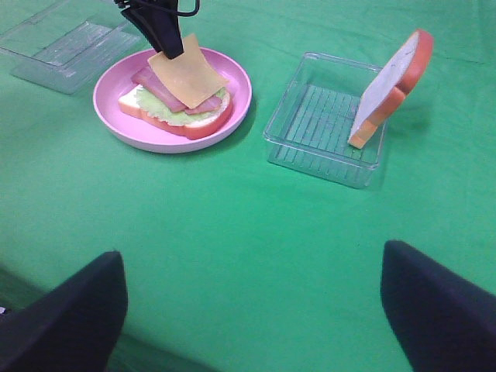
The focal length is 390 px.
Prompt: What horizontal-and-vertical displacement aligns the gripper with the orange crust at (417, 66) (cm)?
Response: Correction is 18.4 centimeters right and 3.0 centimeters up.

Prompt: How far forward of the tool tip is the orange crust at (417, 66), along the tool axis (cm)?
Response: 31.7 centimeters in the pointing direction.

